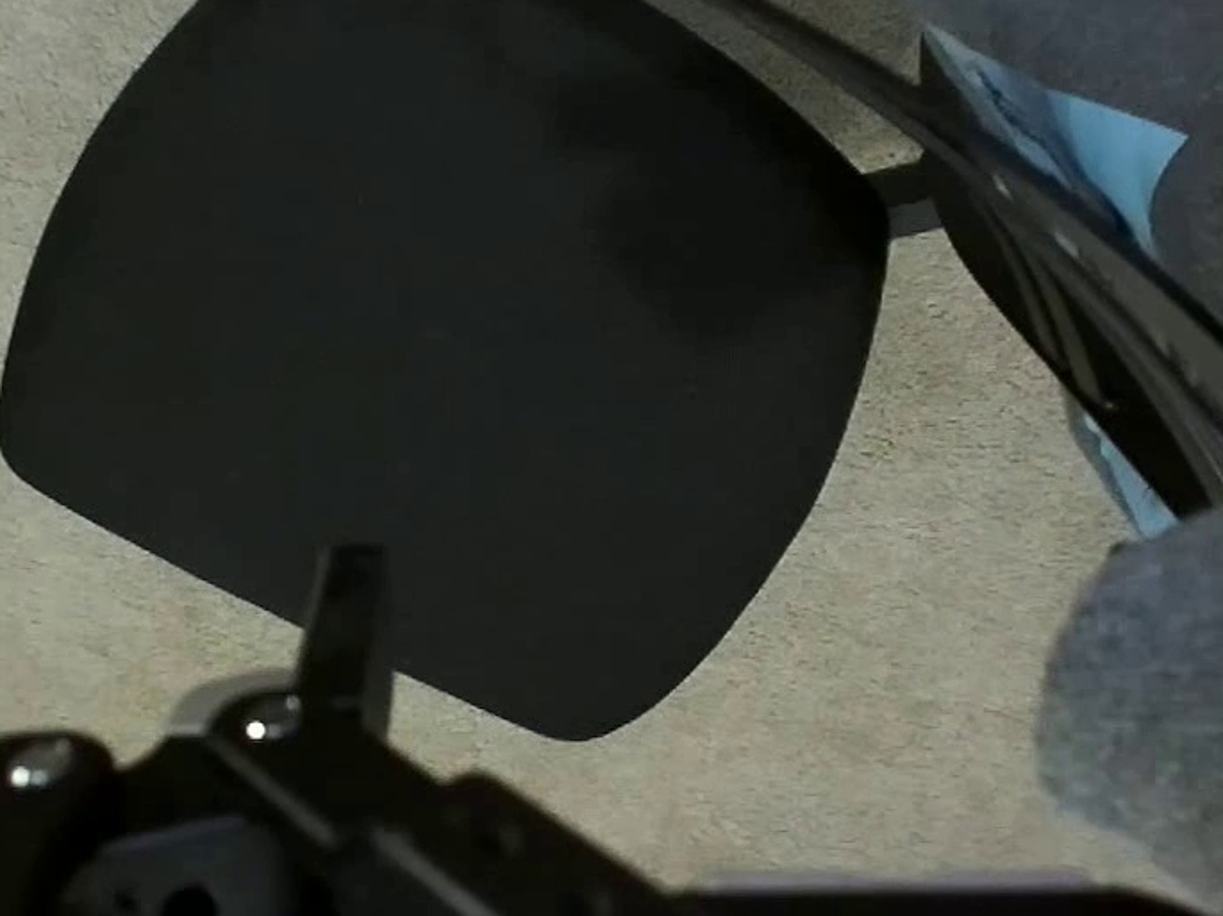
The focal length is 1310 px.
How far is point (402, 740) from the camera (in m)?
1.563
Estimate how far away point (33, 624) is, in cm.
151.8
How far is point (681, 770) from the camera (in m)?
1.508
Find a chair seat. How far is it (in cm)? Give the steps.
Location: (447, 316)
Edge pixels: (99, 127), (818, 487)
Span in the image = sqrt((818 - 99)^2 + (487 - 127)^2) = 804 px
Actual span ≈ 42.6 cm
Depth = focal length * actual span / span in the image = 1310 * 42.6 / 804 = 69.4 cm
